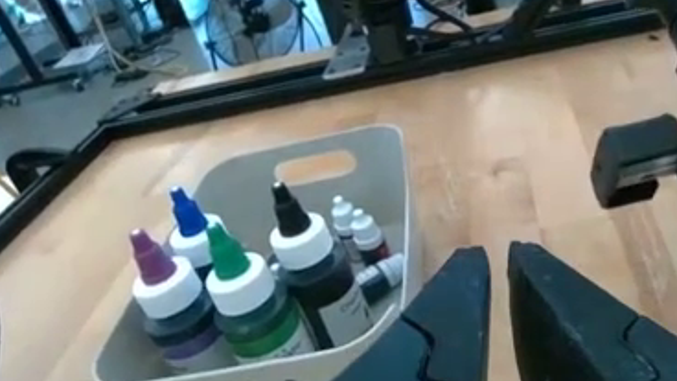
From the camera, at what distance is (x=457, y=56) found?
655 mm

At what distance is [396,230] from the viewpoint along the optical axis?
42.6 cm

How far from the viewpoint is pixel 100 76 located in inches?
171.45

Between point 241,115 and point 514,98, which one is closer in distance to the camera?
point 514,98

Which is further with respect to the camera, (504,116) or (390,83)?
(390,83)

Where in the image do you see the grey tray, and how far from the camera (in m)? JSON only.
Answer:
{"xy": [378, 159], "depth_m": 0.408}

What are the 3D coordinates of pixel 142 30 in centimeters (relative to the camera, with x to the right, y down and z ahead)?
(-149.4, -124.6, 484.5)

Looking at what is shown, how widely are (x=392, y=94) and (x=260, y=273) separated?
1.356ft

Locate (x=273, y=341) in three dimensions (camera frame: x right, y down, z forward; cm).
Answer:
(-2.8, 6.8, 28.2)

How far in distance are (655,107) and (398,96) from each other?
0.27 m

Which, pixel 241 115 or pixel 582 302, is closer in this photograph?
pixel 582 302

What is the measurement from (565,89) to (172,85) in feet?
1.83

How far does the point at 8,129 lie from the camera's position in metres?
3.84

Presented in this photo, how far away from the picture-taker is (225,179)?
42.5cm

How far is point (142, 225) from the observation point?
1.886 feet

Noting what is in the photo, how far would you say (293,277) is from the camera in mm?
295

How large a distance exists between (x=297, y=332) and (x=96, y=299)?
261mm

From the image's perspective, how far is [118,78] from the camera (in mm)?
4166
